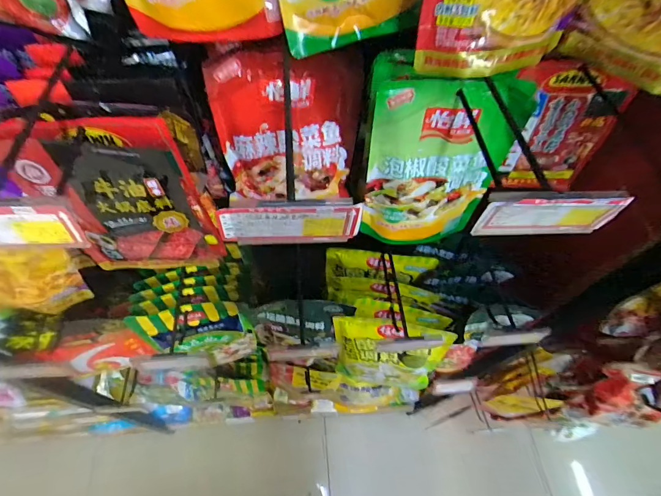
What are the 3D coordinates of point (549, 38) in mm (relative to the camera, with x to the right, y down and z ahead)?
(210, -201, 354)

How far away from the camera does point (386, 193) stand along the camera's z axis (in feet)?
1.686

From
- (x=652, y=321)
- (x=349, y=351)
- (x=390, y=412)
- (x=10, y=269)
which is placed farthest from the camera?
(x=390, y=412)

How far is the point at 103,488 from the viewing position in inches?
49.54

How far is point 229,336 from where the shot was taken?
0.687 meters

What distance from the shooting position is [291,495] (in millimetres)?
1288

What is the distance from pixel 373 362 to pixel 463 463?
912 millimetres

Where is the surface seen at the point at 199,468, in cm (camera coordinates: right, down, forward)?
(-47.0, 79.0, 131.8)

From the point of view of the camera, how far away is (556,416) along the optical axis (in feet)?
2.432

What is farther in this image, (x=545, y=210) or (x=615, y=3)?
(x=615, y=3)

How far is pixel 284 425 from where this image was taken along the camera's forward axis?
1.292 m

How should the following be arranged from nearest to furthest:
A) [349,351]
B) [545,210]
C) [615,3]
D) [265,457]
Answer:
[545,210], [615,3], [349,351], [265,457]

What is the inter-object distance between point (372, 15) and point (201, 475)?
1498 mm

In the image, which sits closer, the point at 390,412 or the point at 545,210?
the point at 545,210

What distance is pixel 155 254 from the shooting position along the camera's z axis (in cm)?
46.4

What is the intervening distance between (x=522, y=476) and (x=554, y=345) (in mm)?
1017

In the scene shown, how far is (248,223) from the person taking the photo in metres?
0.249

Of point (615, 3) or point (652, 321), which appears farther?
point (652, 321)

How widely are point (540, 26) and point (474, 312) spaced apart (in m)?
0.458

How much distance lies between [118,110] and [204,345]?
0.456 meters

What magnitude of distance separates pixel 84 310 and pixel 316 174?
1.497 ft

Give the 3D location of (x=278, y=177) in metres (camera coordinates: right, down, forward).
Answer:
(-0.071, -0.095, 0.499)

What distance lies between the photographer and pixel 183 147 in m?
0.376
